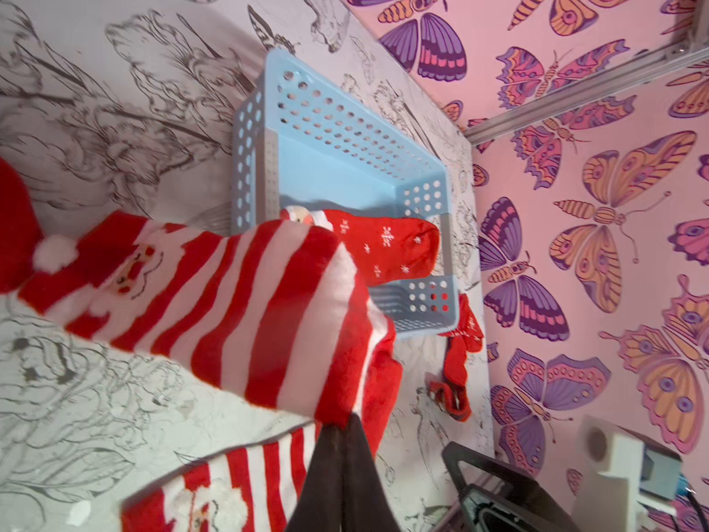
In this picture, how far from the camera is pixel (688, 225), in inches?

21.2

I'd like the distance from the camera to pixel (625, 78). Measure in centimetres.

59.6

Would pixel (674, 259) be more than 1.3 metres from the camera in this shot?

No.

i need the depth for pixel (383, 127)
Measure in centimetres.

31.5

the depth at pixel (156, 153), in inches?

8.7

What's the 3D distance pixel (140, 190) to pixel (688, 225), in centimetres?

80.2

